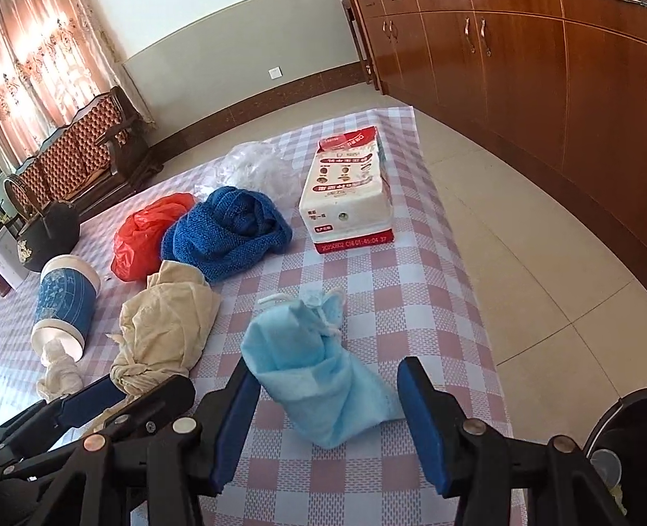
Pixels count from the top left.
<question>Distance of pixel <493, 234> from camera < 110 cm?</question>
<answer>Yes</answer>
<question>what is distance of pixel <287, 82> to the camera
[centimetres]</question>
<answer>226.4 cm</answer>
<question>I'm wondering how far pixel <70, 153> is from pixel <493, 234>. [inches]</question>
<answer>117.3 in</answer>
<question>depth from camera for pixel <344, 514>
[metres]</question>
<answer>0.093 m</answer>
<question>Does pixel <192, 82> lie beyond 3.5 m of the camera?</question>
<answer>No</answer>
